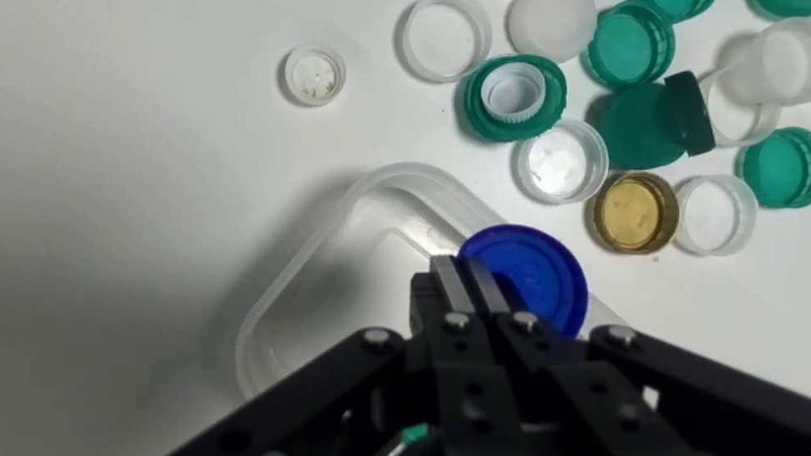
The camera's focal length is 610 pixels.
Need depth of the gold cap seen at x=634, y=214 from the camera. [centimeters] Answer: 28.9 cm
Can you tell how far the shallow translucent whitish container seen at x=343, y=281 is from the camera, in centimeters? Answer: 27.4 cm
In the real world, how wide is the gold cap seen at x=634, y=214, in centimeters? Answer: 4.1 cm
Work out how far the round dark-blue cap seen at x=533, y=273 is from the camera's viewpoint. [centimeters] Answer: 17.3 cm
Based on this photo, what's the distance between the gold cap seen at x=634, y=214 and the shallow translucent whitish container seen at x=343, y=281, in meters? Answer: 0.142 m
